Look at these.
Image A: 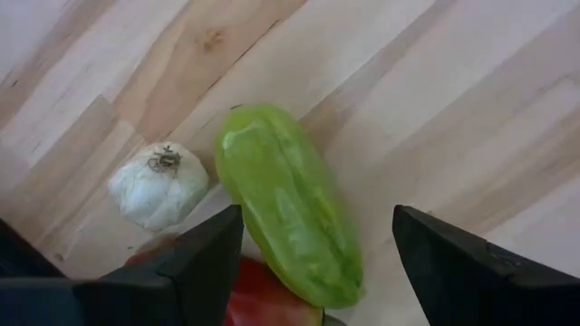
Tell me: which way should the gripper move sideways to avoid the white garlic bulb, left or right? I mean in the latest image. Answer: right
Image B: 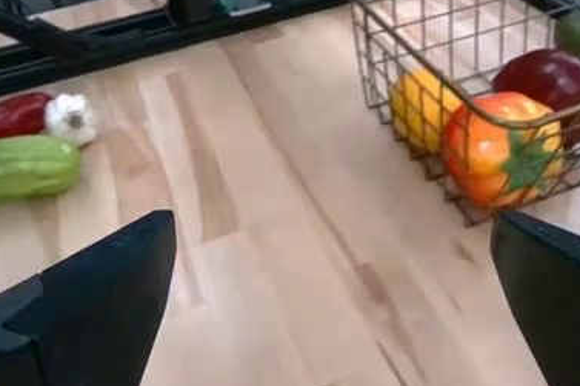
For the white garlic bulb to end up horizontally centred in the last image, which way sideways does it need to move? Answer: right
